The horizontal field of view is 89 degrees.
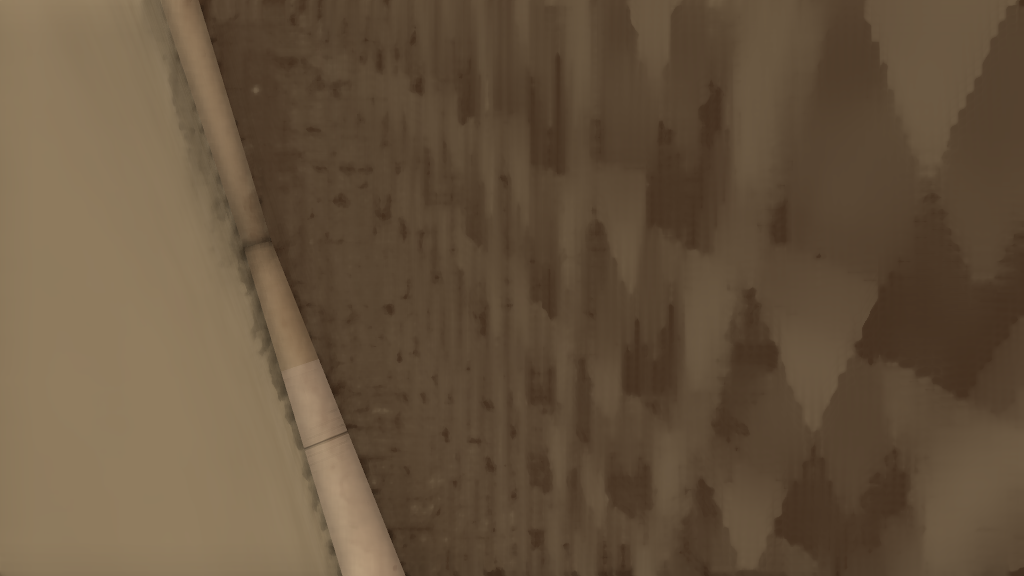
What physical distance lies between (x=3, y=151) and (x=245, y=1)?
64.3 centimetres

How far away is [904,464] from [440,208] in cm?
17.7

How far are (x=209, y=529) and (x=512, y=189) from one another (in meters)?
0.116

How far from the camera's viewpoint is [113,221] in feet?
0.414

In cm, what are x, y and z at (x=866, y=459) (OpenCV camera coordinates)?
(5.5, 2.6, 8.1)

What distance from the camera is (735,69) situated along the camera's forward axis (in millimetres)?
81

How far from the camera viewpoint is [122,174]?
15.5cm

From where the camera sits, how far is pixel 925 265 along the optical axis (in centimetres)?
6.6

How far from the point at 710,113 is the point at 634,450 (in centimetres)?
8.9

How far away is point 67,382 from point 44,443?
14mm

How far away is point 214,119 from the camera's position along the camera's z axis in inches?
69.00

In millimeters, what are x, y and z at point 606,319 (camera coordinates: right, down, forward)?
(24, 8, 133)

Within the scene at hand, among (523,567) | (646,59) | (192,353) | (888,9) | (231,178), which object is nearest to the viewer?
(888,9)

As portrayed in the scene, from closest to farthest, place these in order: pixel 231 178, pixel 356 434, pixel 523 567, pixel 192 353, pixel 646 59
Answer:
pixel 646 59 → pixel 192 353 → pixel 523 567 → pixel 356 434 → pixel 231 178

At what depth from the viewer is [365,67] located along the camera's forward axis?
25.6 cm

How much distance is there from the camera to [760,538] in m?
0.107

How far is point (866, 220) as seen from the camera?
0.071 m

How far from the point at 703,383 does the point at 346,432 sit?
4.115 ft

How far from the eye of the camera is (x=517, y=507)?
0.245 metres

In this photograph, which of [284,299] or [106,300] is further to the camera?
[284,299]

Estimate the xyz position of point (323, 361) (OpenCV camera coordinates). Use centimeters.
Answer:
(-46.2, 18.0, 128.8)

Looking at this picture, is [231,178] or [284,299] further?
[231,178]

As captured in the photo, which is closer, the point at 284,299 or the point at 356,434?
the point at 356,434
